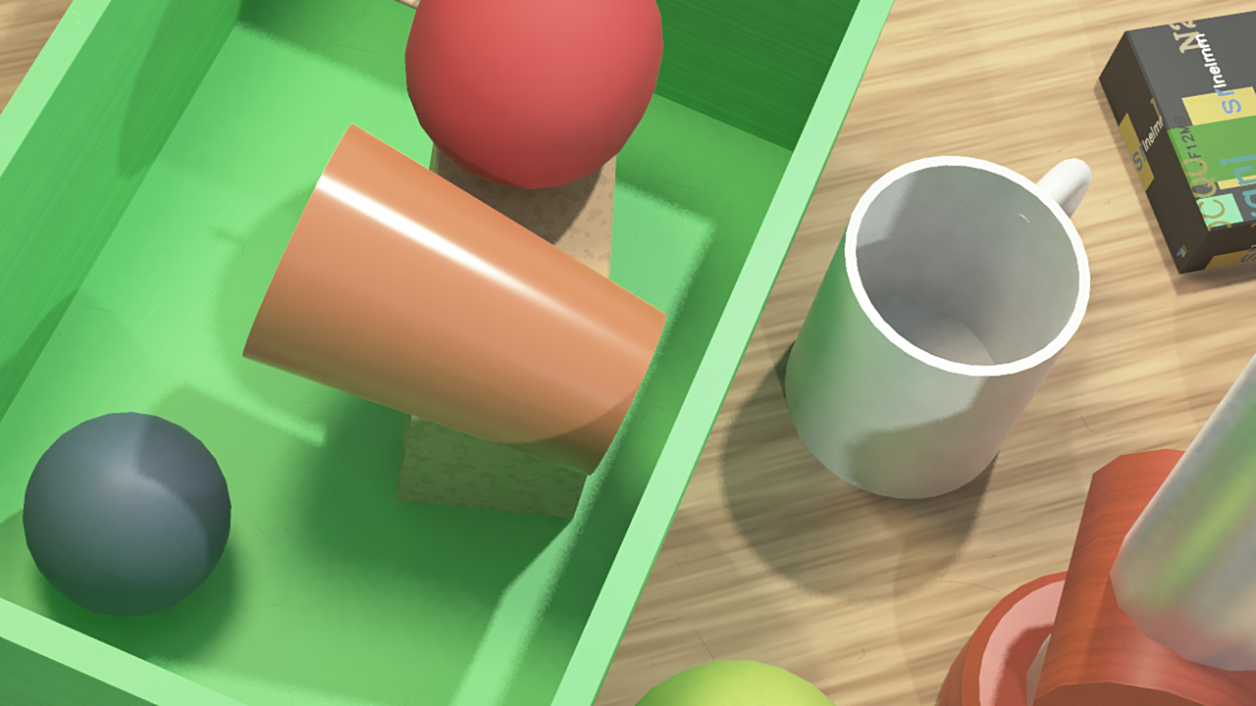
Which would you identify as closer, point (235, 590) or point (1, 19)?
point (235, 590)

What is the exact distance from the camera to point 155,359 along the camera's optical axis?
779mm

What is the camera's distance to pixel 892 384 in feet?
2.435

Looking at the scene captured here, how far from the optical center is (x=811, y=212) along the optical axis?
33.13 inches

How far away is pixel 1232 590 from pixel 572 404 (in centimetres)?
17.5

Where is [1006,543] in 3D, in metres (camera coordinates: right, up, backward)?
(0.115, -0.058, -0.797)

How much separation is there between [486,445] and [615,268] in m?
0.105

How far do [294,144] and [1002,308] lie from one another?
0.226 meters

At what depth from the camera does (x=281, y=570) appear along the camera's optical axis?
0.754 m

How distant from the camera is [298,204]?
81.1 cm

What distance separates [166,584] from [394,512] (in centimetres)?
8.4

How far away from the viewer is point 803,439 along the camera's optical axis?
802 mm

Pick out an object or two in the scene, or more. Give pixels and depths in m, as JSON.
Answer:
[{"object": "mug", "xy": [952, 298], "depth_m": 0.819}]

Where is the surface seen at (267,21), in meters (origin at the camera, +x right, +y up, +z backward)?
(-0.116, 0.107, -0.840)

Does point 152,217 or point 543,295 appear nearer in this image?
point 543,295

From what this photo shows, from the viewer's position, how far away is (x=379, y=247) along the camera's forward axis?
66.7cm

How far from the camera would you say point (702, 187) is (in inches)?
32.91
